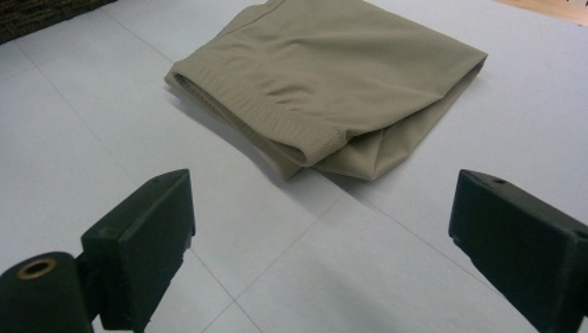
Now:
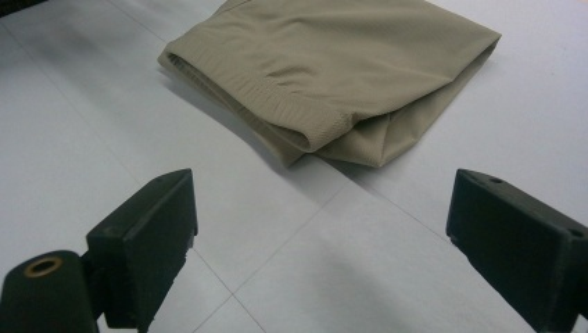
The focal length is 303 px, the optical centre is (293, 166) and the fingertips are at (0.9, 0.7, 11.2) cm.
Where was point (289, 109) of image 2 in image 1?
[288, 126]
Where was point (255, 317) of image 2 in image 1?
[256, 322]
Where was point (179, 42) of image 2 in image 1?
[185, 63]
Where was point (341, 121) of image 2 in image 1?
[336, 137]
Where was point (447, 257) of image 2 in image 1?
[437, 265]
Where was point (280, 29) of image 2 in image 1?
[280, 50]
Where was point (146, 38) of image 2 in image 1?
[153, 57]
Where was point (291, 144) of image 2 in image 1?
[290, 159]
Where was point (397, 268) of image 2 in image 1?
[390, 276]
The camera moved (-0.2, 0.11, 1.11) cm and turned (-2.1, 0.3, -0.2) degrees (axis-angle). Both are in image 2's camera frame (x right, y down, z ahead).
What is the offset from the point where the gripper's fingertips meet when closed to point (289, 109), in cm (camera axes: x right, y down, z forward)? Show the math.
Match in image 1: (288, 126)
Lens distortion: small
With the camera's turn undone = (288, 126) rotated by (2.1, -0.3, 0.2) degrees = (287, 115)
Parallax in y = 115 - 109 = 6 px, too small to triangulate
Depth ≈ 16.8 cm
Right of the camera = (x - centre x) · depth / focal length = (289 - 293) · 16.8 / 303 = -0.2 cm
Down from the camera = (y - centre y) · depth / focal length = (109 - 166) · 16.8 / 303 = -3.2 cm
Offset = (right, down, depth) - fingertips = (-0.2, -3.2, 16.8) - (0.9, 0.7, 11.2) = (-1.1, -3.9, 5.6) cm
Between the fingers? no
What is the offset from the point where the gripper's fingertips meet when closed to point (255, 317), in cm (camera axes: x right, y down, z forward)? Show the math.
Match in image 1: (256, 322)
Lens distortion: small
With the camera's turn undone = (256, 322) rotated by (2.1, -0.3, 0.2) degrees = (255, 308)
Parallax in y = 308 - 317 = -9 px, too small to triangulate
Depth ≈ 13.8 cm
Right of the camera = (x - centre x) · depth / focal length = (255 - 293) · 13.8 / 303 = -1.7 cm
Down from the camera = (y - centre y) · depth / focal length = (317 - 166) · 13.8 / 303 = 6.9 cm
Offset = (right, down, depth) - fingertips = (-1.7, 6.9, 13.8) - (0.9, 0.7, 11.2) = (-2.6, 6.2, 2.6) cm
Between the fingers? no
